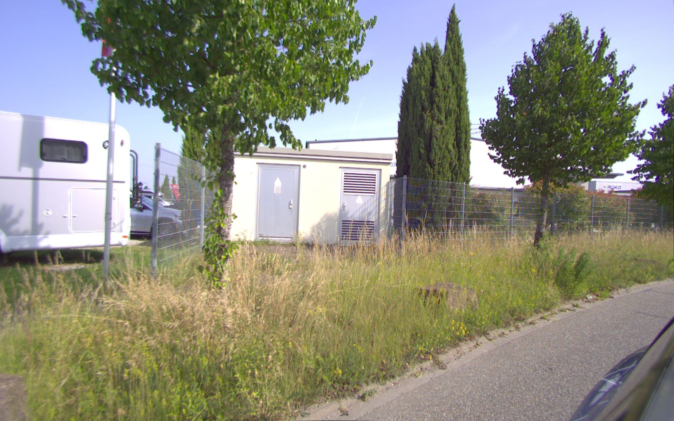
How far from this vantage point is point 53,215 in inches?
260

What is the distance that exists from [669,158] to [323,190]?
1141 cm

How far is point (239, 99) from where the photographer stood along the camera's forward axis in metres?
2.43

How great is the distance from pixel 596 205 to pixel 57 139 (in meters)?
19.3

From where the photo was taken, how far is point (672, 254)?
962cm

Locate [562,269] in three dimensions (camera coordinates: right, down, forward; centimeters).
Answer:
(395, 104, 599)

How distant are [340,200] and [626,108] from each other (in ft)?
22.7

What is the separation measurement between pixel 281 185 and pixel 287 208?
705mm

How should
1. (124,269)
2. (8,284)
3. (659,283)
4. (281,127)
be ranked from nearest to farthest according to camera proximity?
(281,127), (8,284), (124,269), (659,283)

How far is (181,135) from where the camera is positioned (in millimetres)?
12129

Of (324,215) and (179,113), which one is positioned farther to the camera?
(324,215)

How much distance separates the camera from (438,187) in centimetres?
1021

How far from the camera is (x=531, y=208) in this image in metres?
14.8

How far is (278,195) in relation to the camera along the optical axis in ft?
34.3

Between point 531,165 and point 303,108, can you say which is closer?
point 303,108

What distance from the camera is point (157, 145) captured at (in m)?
5.43

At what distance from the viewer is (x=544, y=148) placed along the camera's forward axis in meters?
7.20

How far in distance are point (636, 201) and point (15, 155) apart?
22.8 meters

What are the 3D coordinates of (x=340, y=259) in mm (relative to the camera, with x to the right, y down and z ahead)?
(184, 1180, 8146)

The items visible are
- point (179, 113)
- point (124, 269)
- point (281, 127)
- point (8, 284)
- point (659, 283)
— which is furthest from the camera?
point (659, 283)

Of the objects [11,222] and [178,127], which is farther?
[11,222]

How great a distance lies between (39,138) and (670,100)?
17.4 metres

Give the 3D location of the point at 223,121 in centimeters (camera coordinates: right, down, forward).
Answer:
(-85, -64, 273)
